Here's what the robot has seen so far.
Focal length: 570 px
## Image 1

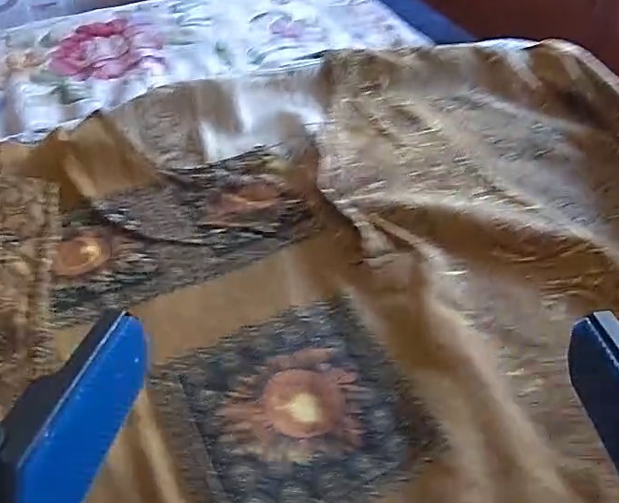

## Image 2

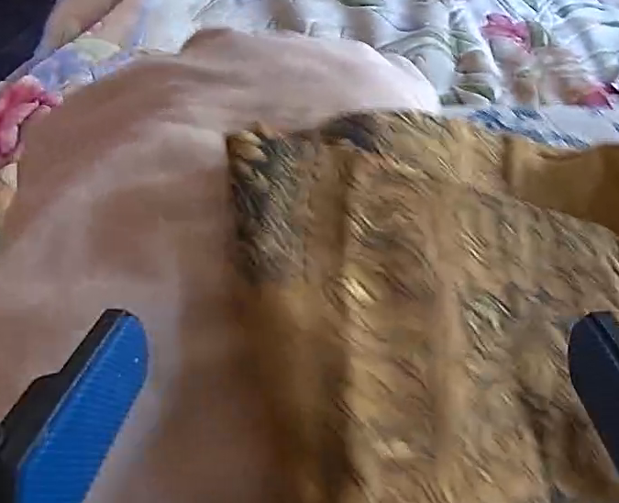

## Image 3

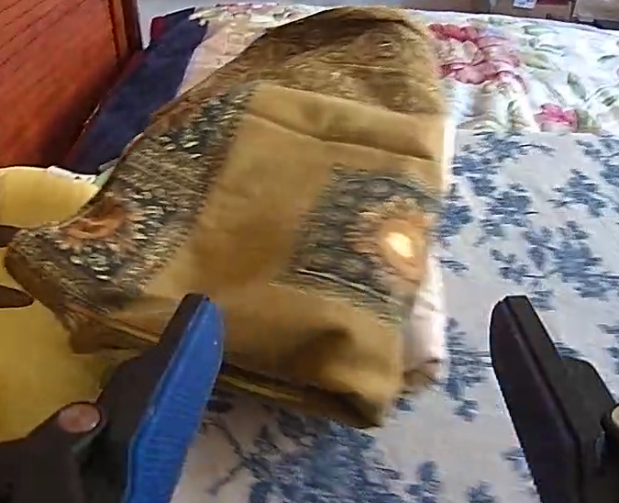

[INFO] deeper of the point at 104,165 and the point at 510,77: the point at 510,77
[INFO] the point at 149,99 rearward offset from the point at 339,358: 67.7 centimeters
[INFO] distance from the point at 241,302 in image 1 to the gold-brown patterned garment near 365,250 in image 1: 6.8 centimeters
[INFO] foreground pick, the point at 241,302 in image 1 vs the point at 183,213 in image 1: the point at 241,302 in image 1
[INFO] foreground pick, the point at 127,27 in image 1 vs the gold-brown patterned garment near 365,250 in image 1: the gold-brown patterned garment near 365,250 in image 1
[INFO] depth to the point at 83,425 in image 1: 9.0 centimeters
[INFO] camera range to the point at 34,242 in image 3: 22.5 centimeters
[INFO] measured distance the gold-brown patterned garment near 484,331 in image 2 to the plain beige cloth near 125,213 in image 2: 11.6 centimeters
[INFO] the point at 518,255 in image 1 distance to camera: 29.1 centimeters
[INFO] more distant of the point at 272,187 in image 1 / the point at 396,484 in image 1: the point at 272,187 in image 1
